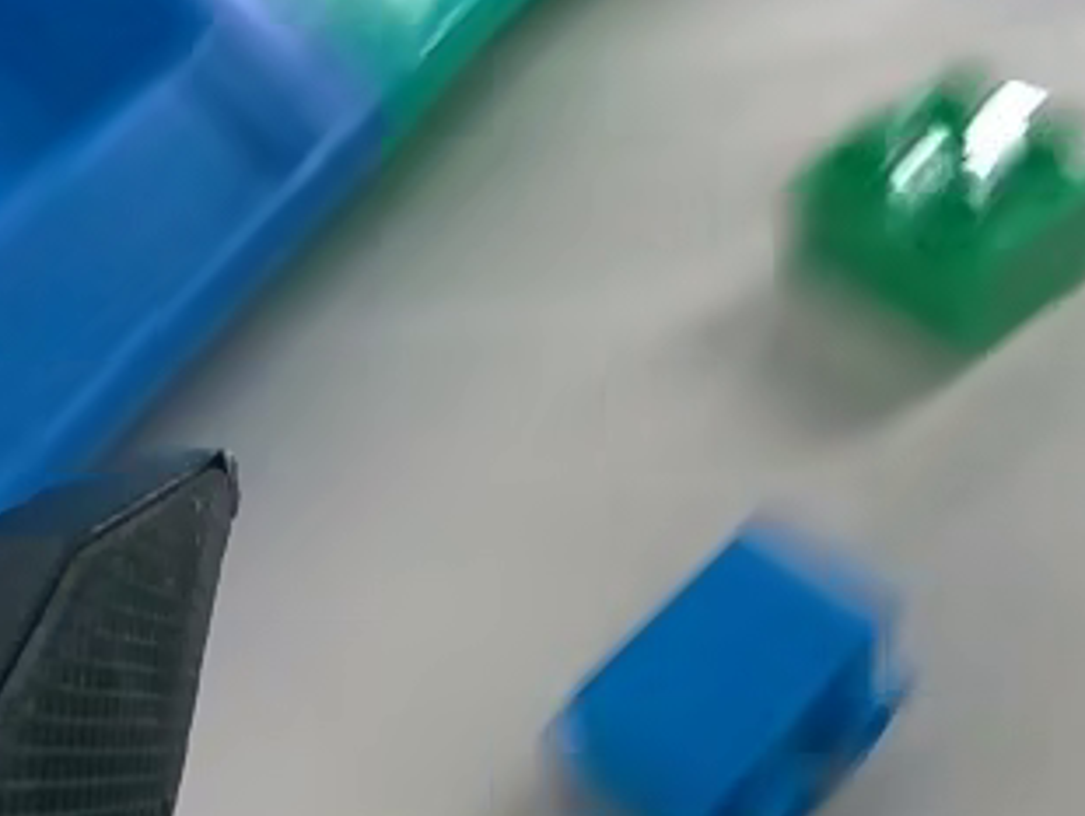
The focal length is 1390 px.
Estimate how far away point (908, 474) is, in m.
0.176
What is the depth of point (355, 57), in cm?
19.0
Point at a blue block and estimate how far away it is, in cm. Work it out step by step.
Location: (733, 702)
Opposite edges: (648, 623), (835, 787)
Apparent size = sqrt((835 - 648)^2 + (787 - 623)^2) = 249 px
Actual size ≈ 2.6 cm
Distance = focal length * actual size / apparent size = 1390 * 2.6 / 249 = 14.5 cm
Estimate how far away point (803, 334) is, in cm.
19.7
